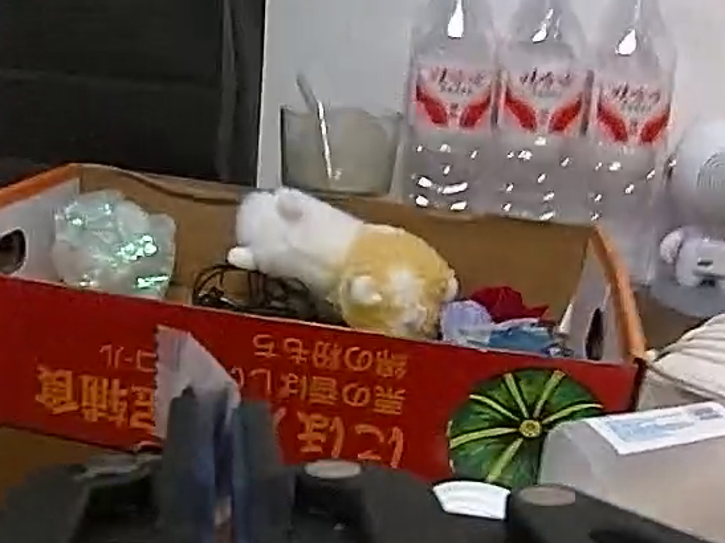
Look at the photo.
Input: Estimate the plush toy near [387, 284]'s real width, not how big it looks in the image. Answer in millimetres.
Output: The estimated width of the plush toy near [387, 284] is 47 millimetres.
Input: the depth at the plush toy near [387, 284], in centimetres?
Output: The camera sees the plush toy near [387, 284] at a depth of 47 centimetres.
